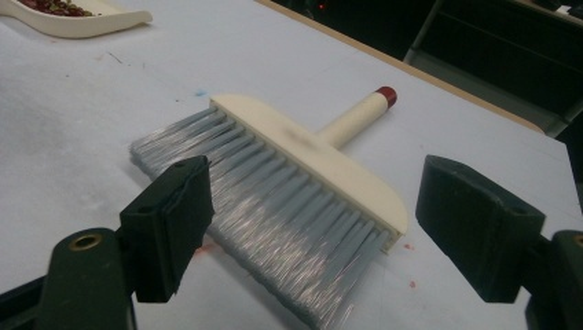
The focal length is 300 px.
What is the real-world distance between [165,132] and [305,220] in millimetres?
106

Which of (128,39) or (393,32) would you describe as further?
(393,32)

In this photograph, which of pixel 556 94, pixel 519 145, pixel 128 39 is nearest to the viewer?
pixel 128 39

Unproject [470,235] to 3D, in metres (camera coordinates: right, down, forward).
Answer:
(0.046, 0.018, 0.076)

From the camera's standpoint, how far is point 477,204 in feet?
0.243

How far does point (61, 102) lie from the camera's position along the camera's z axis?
21.0 centimetres

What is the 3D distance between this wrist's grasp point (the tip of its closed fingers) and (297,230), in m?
0.058

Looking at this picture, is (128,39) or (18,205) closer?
(18,205)

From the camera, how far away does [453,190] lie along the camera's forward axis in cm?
8.3

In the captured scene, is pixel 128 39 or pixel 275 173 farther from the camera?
pixel 128 39

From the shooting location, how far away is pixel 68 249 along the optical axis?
0.060 m

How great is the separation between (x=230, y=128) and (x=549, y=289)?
185mm

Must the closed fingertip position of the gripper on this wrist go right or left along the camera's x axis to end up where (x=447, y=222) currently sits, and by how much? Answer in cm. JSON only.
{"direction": "right", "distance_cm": 3.6}

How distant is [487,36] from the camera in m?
1.350

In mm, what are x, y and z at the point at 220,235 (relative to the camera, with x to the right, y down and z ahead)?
(-36, 36, 152)

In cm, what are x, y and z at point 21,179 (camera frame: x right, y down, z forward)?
(-14.6, 0.8, 16.0)

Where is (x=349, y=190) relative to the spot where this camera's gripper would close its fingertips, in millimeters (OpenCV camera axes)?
(27, 9, 70)

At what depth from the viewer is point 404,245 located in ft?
0.629

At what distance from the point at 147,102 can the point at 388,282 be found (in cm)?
21.3

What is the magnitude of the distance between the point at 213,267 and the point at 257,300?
2.8 centimetres

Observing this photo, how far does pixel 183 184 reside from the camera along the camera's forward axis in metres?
0.078

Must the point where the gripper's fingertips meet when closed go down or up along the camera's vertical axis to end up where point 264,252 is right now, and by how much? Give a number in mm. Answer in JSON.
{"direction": "down", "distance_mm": 37}

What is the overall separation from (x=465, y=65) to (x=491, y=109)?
48.05 inches

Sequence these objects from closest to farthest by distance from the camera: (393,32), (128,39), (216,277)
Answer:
(216,277), (128,39), (393,32)

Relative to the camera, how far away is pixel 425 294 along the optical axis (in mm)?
170

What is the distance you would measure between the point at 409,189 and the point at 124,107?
22.6cm

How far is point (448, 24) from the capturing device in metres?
1.399
